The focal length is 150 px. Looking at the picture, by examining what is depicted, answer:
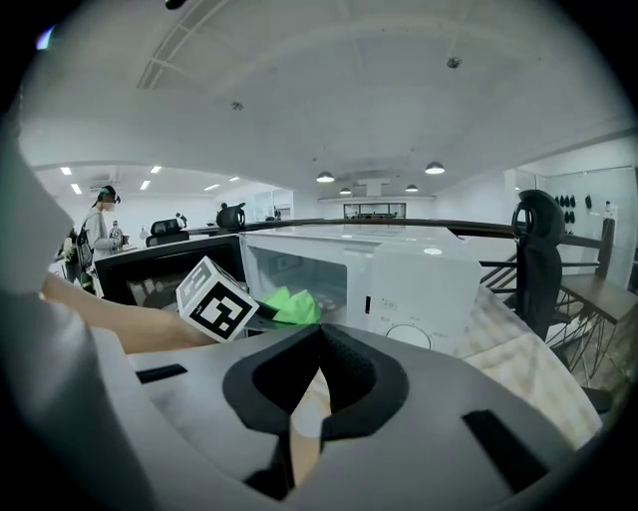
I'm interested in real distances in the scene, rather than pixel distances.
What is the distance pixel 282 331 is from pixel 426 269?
10.7 cm

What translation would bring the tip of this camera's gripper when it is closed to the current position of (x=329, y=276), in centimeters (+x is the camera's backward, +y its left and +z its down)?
(-45.0, -4.2, 4.6)

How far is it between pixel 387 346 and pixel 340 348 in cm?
2.6

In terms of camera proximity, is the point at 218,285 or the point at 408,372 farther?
the point at 218,285

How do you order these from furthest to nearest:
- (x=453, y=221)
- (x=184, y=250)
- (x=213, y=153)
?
1. (x=213, y=153)
2. (x=453, y=221)
3. (x=184, y=250)

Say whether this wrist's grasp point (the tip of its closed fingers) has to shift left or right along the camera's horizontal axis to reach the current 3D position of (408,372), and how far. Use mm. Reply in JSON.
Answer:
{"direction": "right", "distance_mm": 44}

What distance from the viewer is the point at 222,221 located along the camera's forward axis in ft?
3.265

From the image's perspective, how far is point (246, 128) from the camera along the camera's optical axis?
2.375 m

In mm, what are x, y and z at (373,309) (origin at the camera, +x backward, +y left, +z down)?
(-130, -49, 55)

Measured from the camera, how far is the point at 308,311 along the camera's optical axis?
0.915ft

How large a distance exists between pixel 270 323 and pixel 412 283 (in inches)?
7.85

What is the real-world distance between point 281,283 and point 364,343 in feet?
1.483

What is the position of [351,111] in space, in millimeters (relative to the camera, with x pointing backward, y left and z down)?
(-2539, -680, -3011)

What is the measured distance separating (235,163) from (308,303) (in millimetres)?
4103

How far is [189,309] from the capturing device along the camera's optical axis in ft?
0.407

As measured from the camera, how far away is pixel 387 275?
0.116m

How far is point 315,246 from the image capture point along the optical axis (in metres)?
0.205

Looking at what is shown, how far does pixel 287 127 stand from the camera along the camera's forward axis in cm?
274.9

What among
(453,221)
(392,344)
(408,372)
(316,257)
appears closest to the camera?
(408,372)

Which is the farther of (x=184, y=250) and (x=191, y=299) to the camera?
(x=184, y=250)

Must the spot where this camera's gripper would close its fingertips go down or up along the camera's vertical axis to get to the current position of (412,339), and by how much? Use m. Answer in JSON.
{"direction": "down", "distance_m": 0.024}

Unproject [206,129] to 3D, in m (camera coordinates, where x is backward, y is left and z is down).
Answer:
(-1.911, 2.067, -2.215)

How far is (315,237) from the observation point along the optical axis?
20.3cm

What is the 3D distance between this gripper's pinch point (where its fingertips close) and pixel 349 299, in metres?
0.096

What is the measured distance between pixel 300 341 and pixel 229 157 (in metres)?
4.068

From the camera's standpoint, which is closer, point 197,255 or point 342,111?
point 197,255

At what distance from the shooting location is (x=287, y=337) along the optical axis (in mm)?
78
